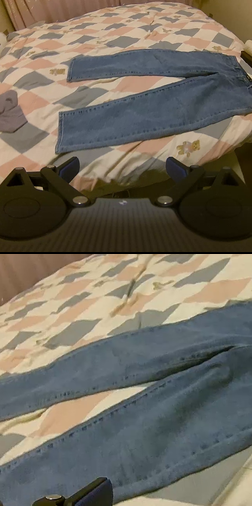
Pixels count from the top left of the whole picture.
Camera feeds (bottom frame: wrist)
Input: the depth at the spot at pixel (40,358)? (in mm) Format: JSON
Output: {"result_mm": 880}
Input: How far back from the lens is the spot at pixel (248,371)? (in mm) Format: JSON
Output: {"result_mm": 516}
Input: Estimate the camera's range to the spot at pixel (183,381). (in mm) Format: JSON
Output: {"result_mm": 552}
